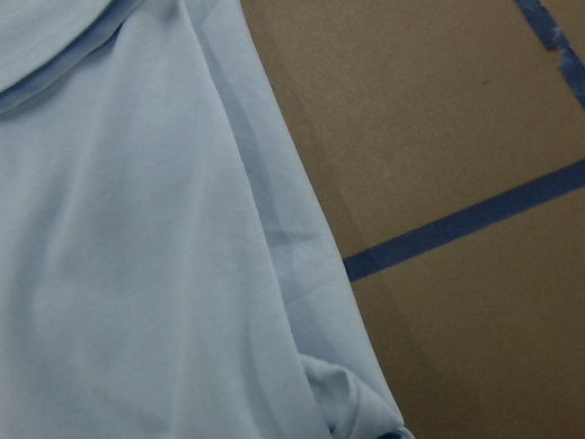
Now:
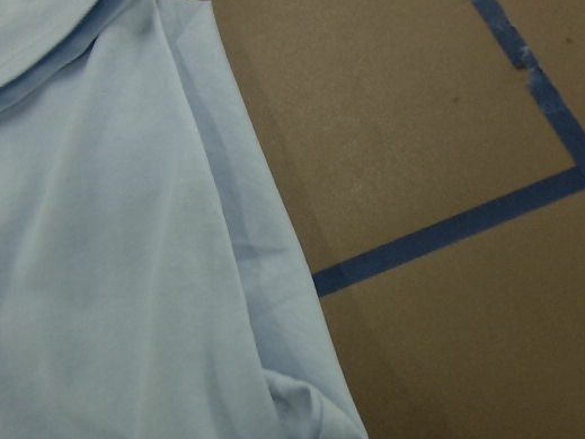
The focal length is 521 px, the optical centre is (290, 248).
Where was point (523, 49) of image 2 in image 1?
[554, 30]
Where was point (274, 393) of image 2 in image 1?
[310, 377]
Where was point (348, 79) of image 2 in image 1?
[376, 62]
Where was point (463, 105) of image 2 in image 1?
[493, 88]
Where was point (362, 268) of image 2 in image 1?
[392, 252]
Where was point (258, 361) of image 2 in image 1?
[294, 346]
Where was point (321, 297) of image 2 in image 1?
[352, 282]
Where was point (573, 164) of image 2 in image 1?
out of view
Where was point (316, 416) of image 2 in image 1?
[353, 399]
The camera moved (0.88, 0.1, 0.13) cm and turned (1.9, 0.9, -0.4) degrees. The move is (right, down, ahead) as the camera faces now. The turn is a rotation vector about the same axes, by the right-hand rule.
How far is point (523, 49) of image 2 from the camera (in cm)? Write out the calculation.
Match in image 1: (554, 30)
Lens distortion: small
Corrected for the turn = (554, 30) rotated by (-1.9, -0.9, 0.4) degrees = (542, 53)
Disparity in x = 542 - 523 = 19 px
Pixels from centre = 542 - 290 = 252 px
Depth = (focal length × move right - pixels from centre × move ahead) / disparity = (521 × 0.88 - 252 × 0.13) / 19 = (458.48 - 32.76) / 19 = 425.72 / 19 = 22.4 cm
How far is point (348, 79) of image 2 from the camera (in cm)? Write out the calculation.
Match in image 1: (376, 62)
Lens distortion: small
Corrected for the turn = (376, 62) rotated by (-1.9, -0.9, 0.4) degrees = (368, 82)
Disparity in x = 368 - 348 = 20 px
Pixels from centre = 368 - 290 = 78 px
Depth = (focal length × move right - pixels from centre × move ahead) / disparity = (521 × 0.88 - 78 × 0.13) / 20 = (458.48 - 10.14) / 20 = 448.34 / 20 = 22.4 cm
